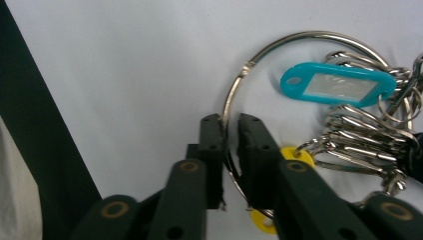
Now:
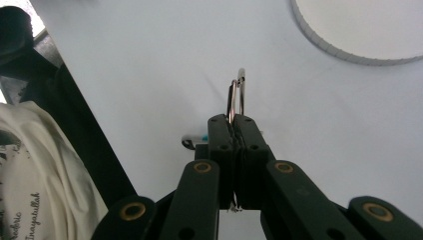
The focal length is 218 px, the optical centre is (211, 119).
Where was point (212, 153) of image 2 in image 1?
on the gripper
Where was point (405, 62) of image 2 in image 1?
out of view
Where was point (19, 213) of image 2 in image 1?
out of view
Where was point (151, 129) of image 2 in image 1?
[137, 23]
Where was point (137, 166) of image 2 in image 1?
[92, 102]
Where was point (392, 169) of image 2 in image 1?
out of view
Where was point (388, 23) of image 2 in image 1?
out of view
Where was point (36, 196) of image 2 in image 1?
out of view
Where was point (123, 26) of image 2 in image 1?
out of view
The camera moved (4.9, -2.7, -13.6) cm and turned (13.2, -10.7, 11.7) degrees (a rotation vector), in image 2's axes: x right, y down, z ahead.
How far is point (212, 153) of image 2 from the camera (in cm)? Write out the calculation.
Match in image 1: it moves with the camera, so can't triangulate
Depth ≈ 8.0 cm
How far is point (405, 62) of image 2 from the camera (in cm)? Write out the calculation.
Match in image 1: out of view, so can't triangulate
Depth ≈ 19.9 cm
